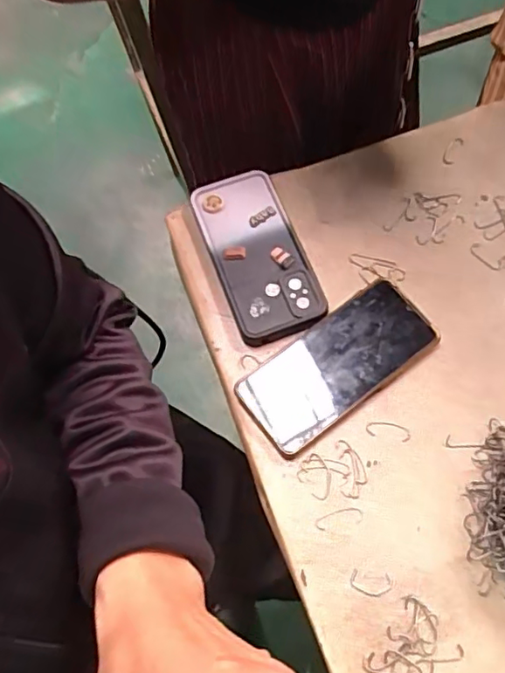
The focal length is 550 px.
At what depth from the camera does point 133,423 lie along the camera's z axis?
1.046ft

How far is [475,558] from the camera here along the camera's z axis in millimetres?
386

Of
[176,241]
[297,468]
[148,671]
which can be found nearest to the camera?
[148,671]

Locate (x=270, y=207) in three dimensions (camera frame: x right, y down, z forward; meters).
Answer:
(0.022, -0.119, 0.527)

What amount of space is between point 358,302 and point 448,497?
180 millimetres

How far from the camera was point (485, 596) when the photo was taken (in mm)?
375

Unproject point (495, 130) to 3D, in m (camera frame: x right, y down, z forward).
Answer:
(0.255, -0.212, 0.553)

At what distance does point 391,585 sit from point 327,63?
45.1 cm

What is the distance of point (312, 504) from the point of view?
423 mm

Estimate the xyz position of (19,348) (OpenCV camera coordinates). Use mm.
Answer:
(-101, 7, 268)

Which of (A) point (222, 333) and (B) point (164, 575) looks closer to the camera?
(B) point (164, 575)

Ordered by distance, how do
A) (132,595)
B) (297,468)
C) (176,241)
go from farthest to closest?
(176,241) > (297,468) > (132,595)

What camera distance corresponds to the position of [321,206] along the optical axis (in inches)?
21.23

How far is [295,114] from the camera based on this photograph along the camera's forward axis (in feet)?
1.804

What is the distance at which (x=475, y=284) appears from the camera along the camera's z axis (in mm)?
479

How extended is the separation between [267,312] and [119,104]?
143.1cm

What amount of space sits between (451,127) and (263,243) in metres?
0.241

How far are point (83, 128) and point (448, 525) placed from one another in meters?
1.635

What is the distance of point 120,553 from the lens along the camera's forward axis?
263mm

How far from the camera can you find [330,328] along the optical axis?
47.2 cm

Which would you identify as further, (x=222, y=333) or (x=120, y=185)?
(x=120, y=185)

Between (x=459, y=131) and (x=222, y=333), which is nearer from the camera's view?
(x=222, y=333)

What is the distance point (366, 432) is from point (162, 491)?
0.681 feet
